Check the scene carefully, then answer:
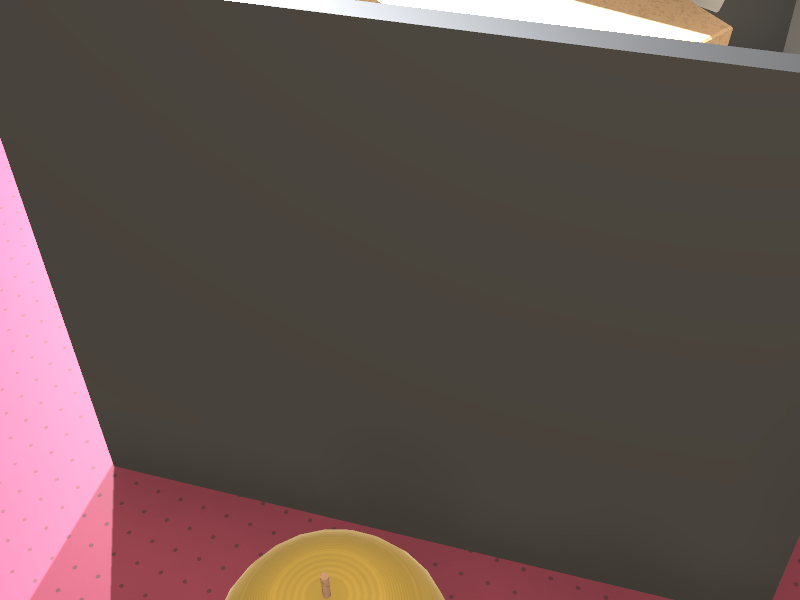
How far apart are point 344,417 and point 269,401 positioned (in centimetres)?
2.8

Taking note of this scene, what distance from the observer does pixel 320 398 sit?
0.362 m

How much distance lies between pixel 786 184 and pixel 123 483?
289 mm

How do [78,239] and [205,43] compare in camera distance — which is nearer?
[205,43]

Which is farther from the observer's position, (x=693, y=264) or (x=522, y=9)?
(x=522, y=9)

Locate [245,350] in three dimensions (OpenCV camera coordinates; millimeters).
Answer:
(-53, 17, 355)

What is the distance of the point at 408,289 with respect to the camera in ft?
1.027

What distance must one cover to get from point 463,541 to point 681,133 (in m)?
0.201

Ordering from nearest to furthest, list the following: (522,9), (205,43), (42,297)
(205,43)
(522,9)
(42,297)

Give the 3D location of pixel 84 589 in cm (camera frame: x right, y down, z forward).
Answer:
(-11.8, 10.8, 39.1)

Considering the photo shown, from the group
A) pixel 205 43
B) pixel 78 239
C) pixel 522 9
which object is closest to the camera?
pixel 205 43

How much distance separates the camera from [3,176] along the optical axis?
580 millimetres

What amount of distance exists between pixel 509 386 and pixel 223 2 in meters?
0.145

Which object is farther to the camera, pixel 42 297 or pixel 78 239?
pixel 42 297

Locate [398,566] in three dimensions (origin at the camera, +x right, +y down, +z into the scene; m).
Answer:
(0.000, 0.082, 0.321)

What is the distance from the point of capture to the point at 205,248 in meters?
0.327

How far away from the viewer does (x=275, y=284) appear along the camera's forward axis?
0.329m

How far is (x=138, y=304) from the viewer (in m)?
0.355

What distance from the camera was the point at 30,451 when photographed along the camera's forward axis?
439 millimetres

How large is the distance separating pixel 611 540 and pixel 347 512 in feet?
0.335

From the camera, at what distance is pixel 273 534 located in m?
0.407

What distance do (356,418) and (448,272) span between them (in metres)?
0.083

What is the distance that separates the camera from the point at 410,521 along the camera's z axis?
397mm
